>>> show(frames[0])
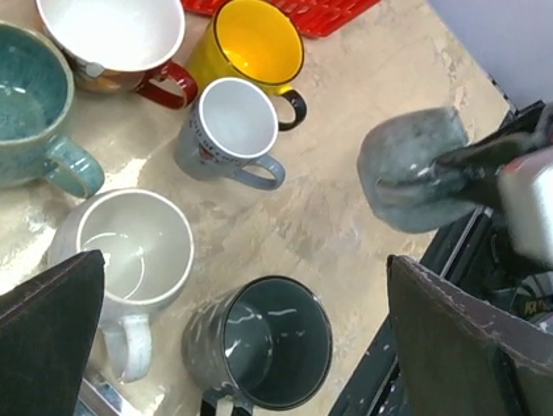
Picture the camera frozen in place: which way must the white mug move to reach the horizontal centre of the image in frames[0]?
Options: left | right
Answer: right
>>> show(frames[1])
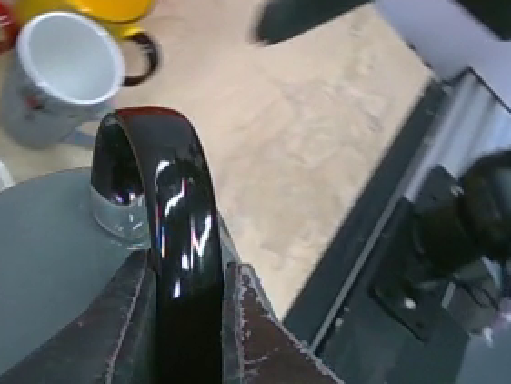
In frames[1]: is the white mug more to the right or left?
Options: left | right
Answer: left
